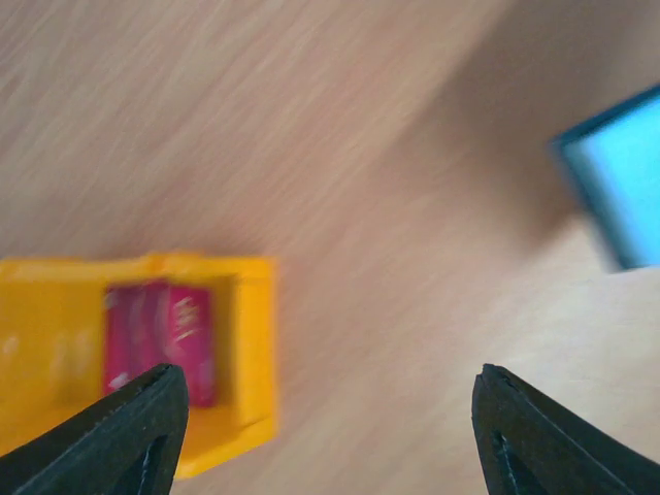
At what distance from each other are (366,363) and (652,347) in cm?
20.6

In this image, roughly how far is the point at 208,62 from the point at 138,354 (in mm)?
227

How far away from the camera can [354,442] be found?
29.3 centimetres

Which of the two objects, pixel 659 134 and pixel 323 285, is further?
pixel 323 285

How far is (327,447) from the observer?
11.56 inches

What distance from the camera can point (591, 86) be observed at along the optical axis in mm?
300

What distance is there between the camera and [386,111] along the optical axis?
12.02 inches

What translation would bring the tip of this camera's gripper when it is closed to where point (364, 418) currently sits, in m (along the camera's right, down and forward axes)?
(0.027, 0.093, 0.198)

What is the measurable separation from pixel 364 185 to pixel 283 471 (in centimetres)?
22.0

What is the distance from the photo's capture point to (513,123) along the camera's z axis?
0.987ft

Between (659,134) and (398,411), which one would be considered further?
(398,411)

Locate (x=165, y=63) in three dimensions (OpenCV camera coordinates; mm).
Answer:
(-127, -142, 314)

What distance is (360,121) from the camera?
0.31m

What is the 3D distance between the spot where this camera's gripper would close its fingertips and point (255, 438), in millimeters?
198

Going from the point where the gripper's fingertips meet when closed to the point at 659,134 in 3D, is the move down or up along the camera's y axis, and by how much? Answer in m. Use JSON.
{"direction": "up", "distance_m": 0.082}

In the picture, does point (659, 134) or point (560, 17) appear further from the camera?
point (560, 17)

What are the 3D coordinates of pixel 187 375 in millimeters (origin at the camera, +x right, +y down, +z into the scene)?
(-98, 93, 283)

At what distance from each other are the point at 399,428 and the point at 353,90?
0.25 metres

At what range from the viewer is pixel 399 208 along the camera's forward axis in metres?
0.30

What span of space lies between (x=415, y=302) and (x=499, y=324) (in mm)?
63

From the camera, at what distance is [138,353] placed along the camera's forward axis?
29.0 cm

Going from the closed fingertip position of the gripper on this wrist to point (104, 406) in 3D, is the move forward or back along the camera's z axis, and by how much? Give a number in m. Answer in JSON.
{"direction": "back", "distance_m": 0.025}

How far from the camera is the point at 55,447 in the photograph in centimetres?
5.8

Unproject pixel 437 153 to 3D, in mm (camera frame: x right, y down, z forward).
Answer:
(83, -68, 302)

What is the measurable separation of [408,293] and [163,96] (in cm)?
24.2
